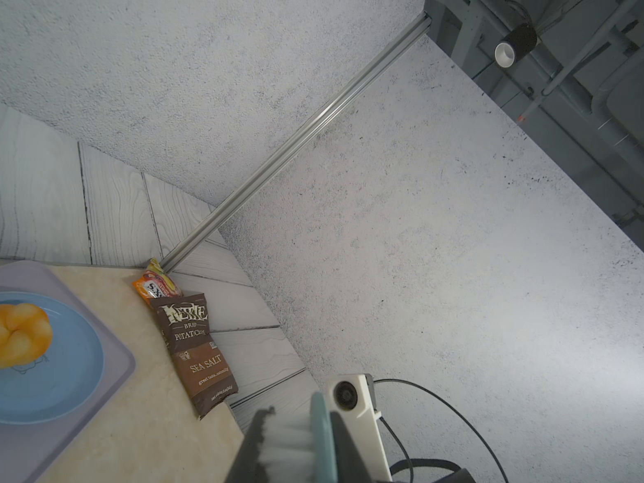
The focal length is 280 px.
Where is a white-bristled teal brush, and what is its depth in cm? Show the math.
Location: (297, 447)
Edge pixels: (260, 449), (333, 441)
Size in pixels = sqrt((333 - 260)^2 + (449 - 441)^2) = 73 px
Real size ≈ 1.9 cm
Distance from the camera = focal length * real size / size in pixels = 280 * 1.9 / 73 = 7.3 cm
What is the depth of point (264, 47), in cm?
63.0
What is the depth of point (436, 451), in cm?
73.5
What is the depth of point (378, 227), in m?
0.802
